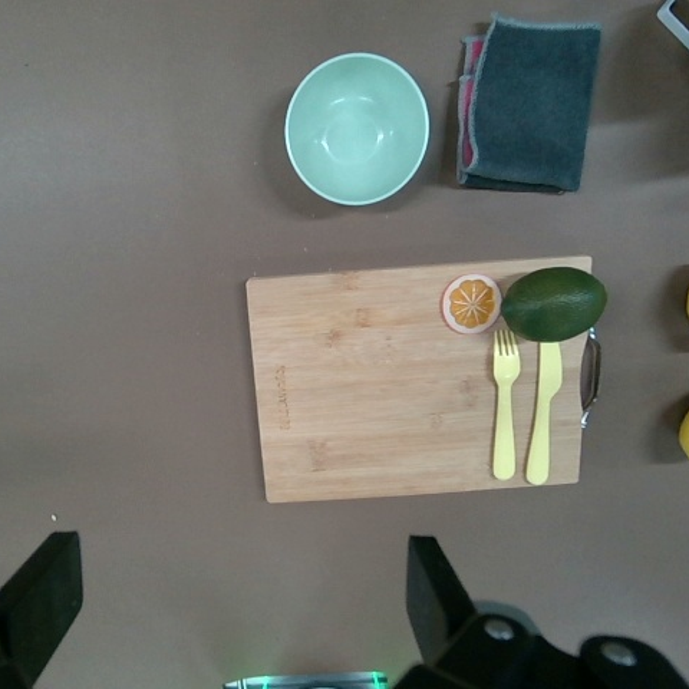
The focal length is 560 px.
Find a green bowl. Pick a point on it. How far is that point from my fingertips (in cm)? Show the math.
Where the fingertips would meet: pixel (249, 549), depth ≈ 16.4 cm
Green bowl: pixel (358, 118), depth ≈ 49.3 cm
Forward = object depth - fingertip depth = 49.3 - 16.4 = 32.9 cm
Right of the fingertips ≈ 7.5 cm
Down from the fingertips ≈ -26.3 cm
Straight-line distance = √(forward² + right² + down²) = √(32.9² + 7.5² + (-26.3)²) = 42.8 cm
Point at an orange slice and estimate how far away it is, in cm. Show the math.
Location: (472, 297)
Edges: (471, 274), (471, 333)
Apparent size = 333 - 274 = 59 px
Real size ≈ 5.7 cm
Distance = focal length × real size / apparent size = 560 × 5.7 / 59 = 54.1 cm
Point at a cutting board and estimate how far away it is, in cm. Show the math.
Location: (376, 398)
Edges: (418, 267), (433, 492)
Apparent size = √((433 - 418)² + (492 - 267)²) = 225 px
Real size ≈ 23.8 cm
Distance = focal length × real size / apparent size = 560 × 23.8 / 225 = 59.2 cm
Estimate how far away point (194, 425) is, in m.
0.584
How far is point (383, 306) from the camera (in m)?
0.537
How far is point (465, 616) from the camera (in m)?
0.113
